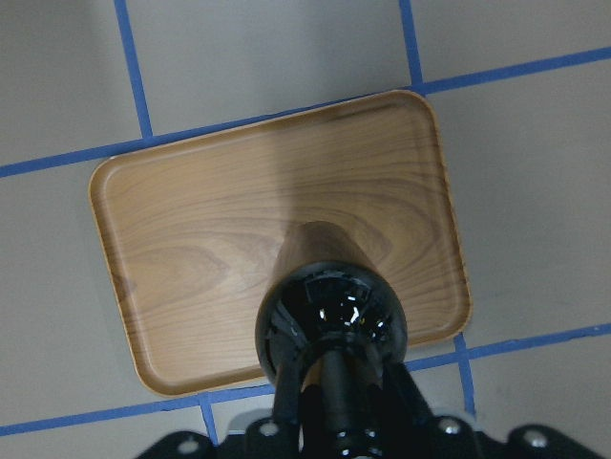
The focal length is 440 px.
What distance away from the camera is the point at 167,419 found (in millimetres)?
419

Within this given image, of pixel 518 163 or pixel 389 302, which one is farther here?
pixel 518 163

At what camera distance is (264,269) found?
0.400 m

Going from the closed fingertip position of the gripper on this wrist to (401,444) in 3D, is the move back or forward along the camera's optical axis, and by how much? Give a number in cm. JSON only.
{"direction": "back", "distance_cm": 3.3}

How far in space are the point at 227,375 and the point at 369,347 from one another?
0.266 meters

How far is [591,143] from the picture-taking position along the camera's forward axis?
1.271 feet

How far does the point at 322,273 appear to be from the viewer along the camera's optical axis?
0.669 ft

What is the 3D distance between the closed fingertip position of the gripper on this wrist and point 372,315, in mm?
42

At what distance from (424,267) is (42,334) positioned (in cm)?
36.0

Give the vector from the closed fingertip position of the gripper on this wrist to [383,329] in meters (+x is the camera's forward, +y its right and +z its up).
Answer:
(0.034, 0.021, 0.014)

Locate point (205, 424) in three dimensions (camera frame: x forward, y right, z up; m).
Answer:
(0.419, -0.099, -0.185)

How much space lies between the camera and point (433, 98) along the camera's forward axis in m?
0.386

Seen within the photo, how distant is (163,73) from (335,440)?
0.358m

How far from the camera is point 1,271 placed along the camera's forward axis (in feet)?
1.339

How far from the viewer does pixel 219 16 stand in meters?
0.383

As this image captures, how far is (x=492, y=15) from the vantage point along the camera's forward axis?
1.244 ft

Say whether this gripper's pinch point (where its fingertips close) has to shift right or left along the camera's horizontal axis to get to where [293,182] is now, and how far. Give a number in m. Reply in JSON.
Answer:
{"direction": "left", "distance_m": 0.026}

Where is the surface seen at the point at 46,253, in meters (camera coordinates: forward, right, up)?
(0.405, -0.242, -0.023)

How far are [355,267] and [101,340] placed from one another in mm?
310

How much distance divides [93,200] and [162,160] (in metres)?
0.071

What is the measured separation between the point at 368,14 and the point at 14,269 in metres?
0.393

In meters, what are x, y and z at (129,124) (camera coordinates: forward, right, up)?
(0.393, -0.161, 0.092)

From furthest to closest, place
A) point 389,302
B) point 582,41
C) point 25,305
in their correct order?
1. point 25,305
2. point 582,41
3. point 389,302

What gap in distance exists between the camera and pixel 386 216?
394 mm

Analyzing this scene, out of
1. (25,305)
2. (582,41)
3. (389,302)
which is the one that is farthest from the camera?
(25,305)

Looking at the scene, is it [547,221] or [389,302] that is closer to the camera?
[389,302]

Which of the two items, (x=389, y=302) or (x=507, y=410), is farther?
(x=507, y=410)
